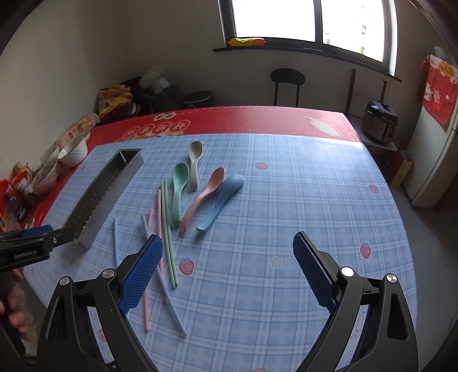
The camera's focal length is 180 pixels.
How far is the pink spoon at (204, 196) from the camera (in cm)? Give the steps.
True size ≈ 14.6 cm
Edge pixels: (179, 232), (224, 168)
Size in pixels = √((224 − 179)² + (232 − 168)²) = 78 px
Depth = focal length × true size ÷ size in pixels = 180 × 14.6 ÷ 78 = 33.7 cm
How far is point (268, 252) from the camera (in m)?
0.248
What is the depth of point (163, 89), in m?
1.046
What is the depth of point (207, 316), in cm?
19.4
